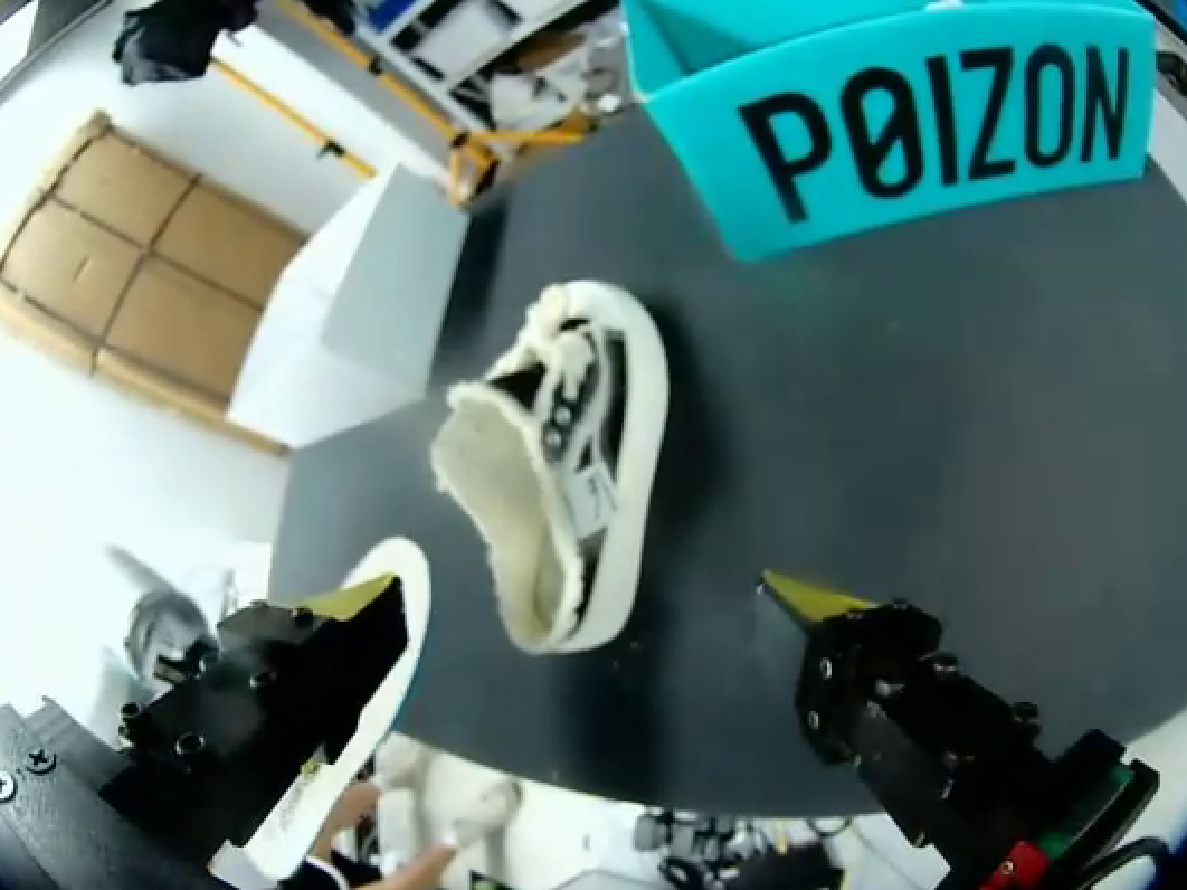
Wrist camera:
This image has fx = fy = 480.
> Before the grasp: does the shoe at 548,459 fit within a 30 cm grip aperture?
Yes.
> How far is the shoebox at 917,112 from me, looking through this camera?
Approximately 17.8 cm.
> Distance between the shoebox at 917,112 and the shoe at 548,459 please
Approximately 29.5 cm.
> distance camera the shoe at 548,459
Approximately 24.4 cm.
